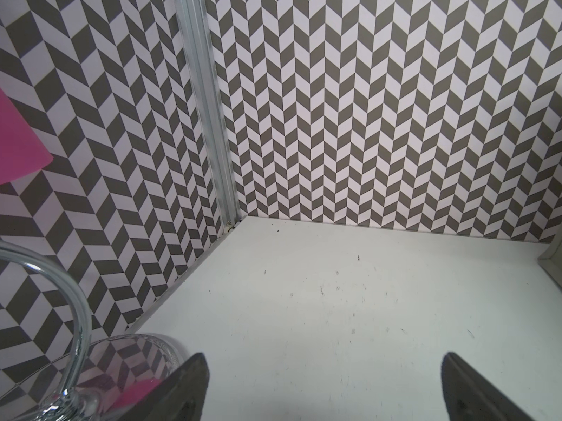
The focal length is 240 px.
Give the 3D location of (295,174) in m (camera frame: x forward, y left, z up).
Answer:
(0.500, -0.035, 0.070)

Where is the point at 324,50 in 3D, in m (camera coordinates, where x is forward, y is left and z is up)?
(0.398, -0.075, 0.250)

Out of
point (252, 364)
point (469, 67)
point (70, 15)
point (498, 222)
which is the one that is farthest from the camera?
point (498, 222)

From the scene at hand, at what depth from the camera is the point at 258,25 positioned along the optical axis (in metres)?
0.42

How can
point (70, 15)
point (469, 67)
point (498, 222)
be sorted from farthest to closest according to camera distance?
point (498, 222) > point (469, 67) > point (70, 15)

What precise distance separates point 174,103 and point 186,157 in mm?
81

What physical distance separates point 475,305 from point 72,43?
1.736ft

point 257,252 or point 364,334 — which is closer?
point 364,334

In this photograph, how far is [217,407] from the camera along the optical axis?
21.2 centimetres

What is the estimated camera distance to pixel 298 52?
1.354 ft

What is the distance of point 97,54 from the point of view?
29.4 centimetres

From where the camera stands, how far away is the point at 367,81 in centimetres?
39.4

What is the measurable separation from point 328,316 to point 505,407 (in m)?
0.23

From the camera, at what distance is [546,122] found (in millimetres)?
336

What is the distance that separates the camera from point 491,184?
0.40 metres

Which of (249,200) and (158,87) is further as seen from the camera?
(249,200)

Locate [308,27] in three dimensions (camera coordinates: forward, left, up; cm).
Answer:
(39.4, -4.8, 28.0)

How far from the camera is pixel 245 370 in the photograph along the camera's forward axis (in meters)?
0.24

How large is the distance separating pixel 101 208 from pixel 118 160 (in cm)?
6.0

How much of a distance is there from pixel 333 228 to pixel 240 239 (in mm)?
184

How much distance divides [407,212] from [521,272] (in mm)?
195

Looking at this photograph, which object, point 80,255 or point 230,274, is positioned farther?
point 230,274

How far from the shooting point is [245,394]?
21.9 centimetres
